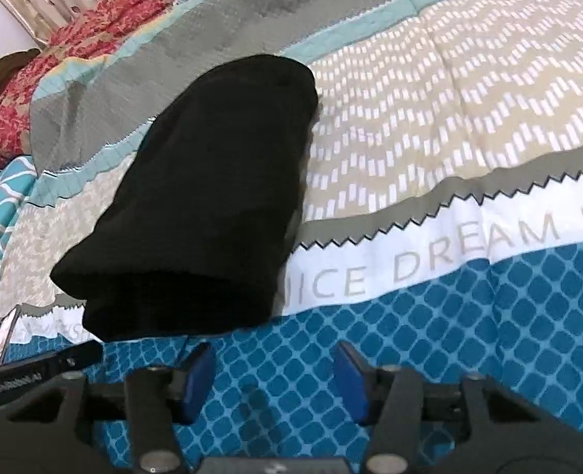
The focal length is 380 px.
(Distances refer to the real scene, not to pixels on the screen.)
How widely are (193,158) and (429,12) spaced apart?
30.3 cm

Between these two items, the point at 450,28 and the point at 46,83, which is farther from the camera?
the point at 46,83

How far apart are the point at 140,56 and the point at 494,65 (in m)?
0.71

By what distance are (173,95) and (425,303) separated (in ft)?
1.98

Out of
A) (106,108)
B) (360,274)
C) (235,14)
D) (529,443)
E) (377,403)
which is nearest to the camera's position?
(529,443)

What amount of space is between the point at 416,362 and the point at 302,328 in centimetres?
6.7

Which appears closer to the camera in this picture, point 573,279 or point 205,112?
point 573,279

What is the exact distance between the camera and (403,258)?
19.2 cm

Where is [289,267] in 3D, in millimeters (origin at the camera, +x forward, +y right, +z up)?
(231, -1, -18)

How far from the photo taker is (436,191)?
0.675ft

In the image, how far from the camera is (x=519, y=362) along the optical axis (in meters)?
0.13

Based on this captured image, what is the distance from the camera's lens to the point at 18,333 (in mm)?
419

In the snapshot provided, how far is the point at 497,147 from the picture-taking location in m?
0.20

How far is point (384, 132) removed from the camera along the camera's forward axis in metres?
0.27

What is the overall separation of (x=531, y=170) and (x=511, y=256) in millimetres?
57

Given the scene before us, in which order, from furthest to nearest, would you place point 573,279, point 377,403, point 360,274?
point 360,274
point 573,279
point 377,403

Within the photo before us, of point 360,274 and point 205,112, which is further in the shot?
point 205,112

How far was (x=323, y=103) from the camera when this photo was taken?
0.34m

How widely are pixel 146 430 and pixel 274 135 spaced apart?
23.2 centimetres

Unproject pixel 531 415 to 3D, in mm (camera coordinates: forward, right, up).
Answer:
(65, 53, -37)

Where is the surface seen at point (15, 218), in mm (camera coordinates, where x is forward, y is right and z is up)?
(700, -617, 50)

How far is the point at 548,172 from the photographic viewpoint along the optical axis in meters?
0.17

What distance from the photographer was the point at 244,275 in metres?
0.20
